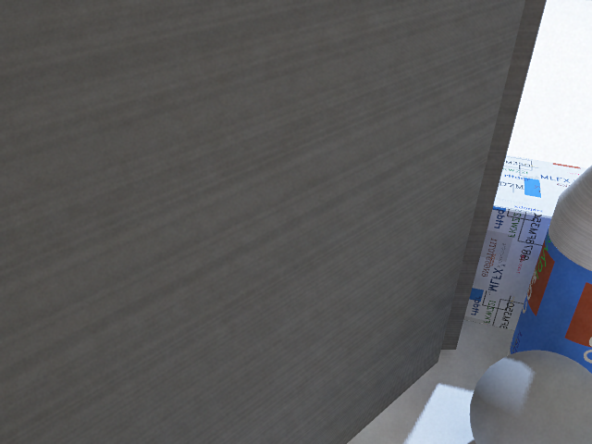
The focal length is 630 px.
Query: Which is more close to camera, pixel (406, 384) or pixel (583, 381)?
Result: Pixel (583, 381)
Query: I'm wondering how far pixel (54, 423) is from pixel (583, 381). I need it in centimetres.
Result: Roughly 19.6 cm
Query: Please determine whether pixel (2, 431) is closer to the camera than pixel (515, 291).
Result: Yes
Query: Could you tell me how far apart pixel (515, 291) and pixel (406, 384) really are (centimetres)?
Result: Roughly 8.1 cm
